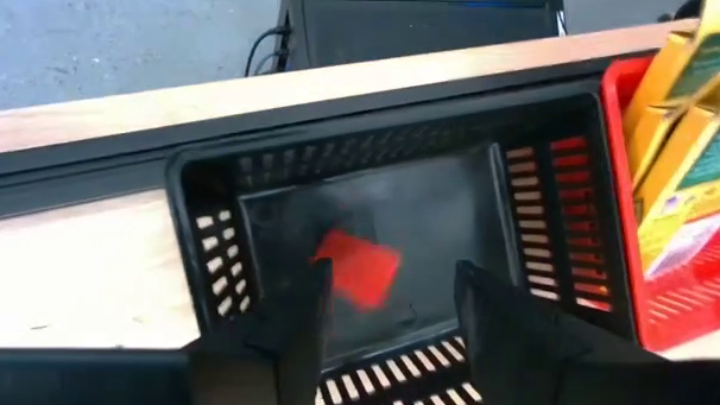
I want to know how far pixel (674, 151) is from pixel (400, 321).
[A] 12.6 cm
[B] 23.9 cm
A
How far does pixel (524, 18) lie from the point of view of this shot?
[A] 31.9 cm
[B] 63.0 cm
B
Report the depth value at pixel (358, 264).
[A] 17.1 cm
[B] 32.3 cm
A
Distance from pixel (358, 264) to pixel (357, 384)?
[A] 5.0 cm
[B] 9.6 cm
A
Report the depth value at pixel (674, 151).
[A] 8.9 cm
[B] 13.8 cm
B
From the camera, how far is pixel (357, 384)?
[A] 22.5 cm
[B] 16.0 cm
B
